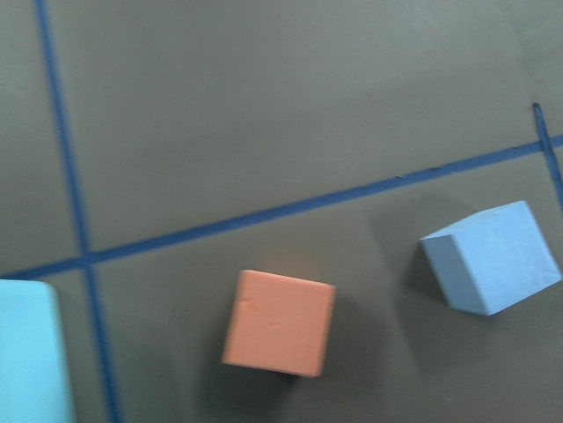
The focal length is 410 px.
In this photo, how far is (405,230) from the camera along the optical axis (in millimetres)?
365

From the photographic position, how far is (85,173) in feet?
1.199

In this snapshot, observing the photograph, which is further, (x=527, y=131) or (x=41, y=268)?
(x=527, y=131)

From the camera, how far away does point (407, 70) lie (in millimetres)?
382

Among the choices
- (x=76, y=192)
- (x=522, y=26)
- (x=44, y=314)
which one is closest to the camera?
(x=44, y=314)

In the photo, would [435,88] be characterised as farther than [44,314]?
Yes

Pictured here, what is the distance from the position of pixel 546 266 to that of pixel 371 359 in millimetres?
155

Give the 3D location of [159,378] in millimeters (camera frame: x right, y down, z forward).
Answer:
(-104, 140, 348)

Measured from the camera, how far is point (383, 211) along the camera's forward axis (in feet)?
1.202

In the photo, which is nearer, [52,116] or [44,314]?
[44,314]

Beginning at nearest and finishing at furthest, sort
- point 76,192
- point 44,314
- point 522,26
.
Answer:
point 44,314
point 76,192
point 522,26

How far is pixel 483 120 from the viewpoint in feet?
1.238

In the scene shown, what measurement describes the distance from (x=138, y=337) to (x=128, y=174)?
0.143 m

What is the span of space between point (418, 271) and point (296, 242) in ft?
0.363

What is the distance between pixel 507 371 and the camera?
0.355 metres

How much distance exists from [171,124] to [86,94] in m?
0.083

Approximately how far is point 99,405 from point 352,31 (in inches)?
15.81

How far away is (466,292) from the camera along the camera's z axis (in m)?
0.321

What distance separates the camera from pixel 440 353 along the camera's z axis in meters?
0.354

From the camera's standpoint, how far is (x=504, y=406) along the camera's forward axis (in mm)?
352

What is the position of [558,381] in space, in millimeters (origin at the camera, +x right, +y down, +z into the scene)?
(242, 146, 355)

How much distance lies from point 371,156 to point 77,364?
313 mm

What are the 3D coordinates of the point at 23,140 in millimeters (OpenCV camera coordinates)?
(-233, -66, 368)
